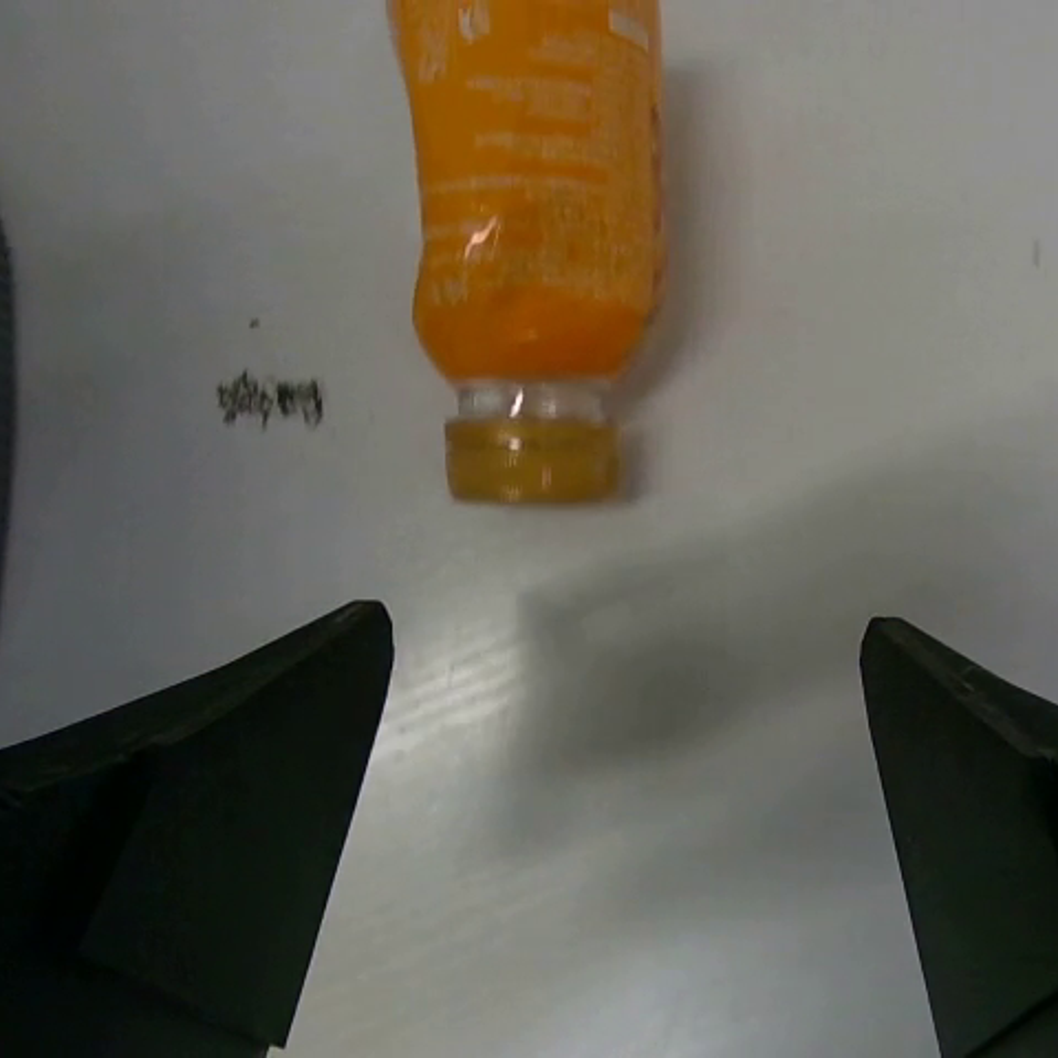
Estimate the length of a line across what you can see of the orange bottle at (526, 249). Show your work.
Actual size: about 5.2 cm
Endpoints: (424, 252), (664, 247)
Size in the image = sqrt((664 - 424)^2 + (252 - 247)^2) = 240 px
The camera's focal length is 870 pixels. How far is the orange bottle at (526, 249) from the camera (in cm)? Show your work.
Distance = focal length * actual size / size in the image = 870 * 5.2 / 240 = 18.9 cm
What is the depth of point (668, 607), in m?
0.220
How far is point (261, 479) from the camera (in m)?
0.227
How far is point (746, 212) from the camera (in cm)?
23.0
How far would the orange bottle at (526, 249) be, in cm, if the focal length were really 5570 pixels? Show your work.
Distance = focal length * actual size / size in the image = 5570 * 5.2 / 240 = 120.7 cm
